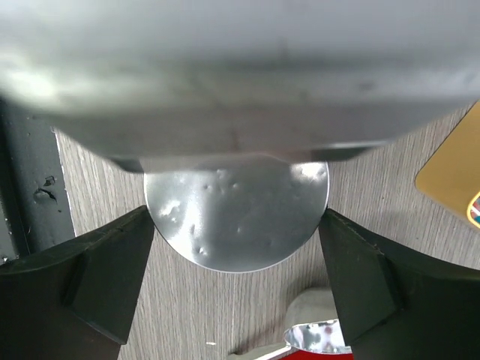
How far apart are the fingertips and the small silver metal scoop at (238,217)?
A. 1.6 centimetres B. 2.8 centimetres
A

